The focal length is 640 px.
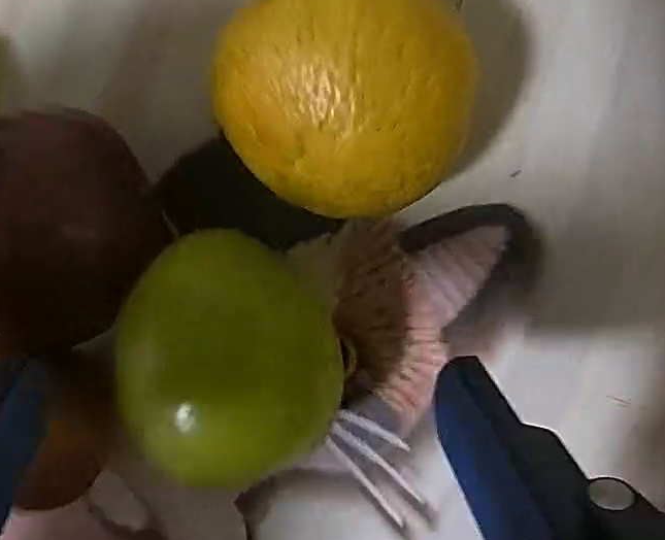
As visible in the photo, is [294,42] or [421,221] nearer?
[294,42]

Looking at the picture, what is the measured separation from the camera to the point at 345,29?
0.369ft

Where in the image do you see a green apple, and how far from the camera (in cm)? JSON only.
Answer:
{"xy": [229, 359], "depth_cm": 13.0}

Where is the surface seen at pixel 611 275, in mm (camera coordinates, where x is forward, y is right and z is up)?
(152, 72, -3)

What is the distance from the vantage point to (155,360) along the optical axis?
132mm

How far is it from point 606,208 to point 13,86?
193 millimetres

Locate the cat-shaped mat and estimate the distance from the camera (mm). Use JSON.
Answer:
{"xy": [399, 333], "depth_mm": 169}

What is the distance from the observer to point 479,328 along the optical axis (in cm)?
16.3

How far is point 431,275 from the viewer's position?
0.165 m

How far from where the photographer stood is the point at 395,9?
113 mm

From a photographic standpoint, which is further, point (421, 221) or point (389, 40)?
point (421, 221)

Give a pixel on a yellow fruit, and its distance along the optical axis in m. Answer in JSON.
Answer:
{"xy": [347, 86], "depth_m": 0.114}

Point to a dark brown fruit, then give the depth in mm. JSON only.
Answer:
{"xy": [48, 230], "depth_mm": 135}

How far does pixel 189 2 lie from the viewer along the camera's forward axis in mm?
176

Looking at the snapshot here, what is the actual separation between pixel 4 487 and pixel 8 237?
6.4 centimetres

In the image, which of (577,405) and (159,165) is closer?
(577,405)

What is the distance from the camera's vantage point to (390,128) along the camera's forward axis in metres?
0.117

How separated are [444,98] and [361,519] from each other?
12.0 centimetres

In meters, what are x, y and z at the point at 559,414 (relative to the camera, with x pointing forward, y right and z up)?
(0.159, 0.060, -0.039)

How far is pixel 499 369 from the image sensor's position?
16.2 cm

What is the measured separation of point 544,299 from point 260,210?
81 millimetres
